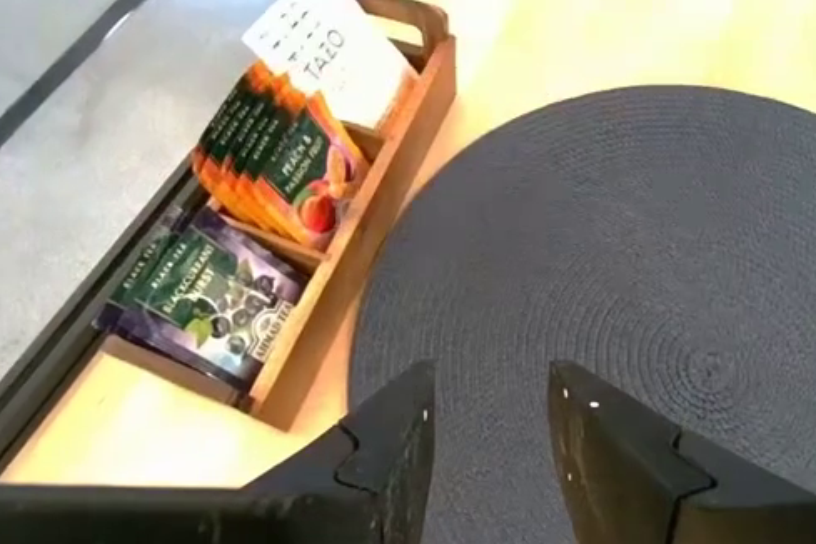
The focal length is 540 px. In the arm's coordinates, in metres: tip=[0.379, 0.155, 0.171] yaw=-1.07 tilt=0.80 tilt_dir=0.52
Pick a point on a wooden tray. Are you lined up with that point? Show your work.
Wooden tray: pixel (381, 186)
Spot straight below the gripper: (471, 486)
Gap right in the image ≈ -0.048 m
Gap up in the image ≈ 0.152 m
Image right, in the arm's axes = (cos(yaw), sin(yaw)) = (cos(-1.07), sin(-1.07)) = (0.480, -0.877)
Image up, in the arm's axes = (-sin(yaw), cos(yaw)) = (0.877, 0.480)
Move = gap right · image right + gap up · image up = -0.048 · (0.480, -0.877) + 0.152 · (0.877, 0.480) = (0.110, 0.115) m
Target = tip + move = (0.379, 0.155) + (0.110, 0.115) = (0.489, 0.270) m
Length of the move = √(0.110² + 0.115²) = 0.159 m
Lined up (within 0.02 m)? 0.159 ≥ 0.02, so no
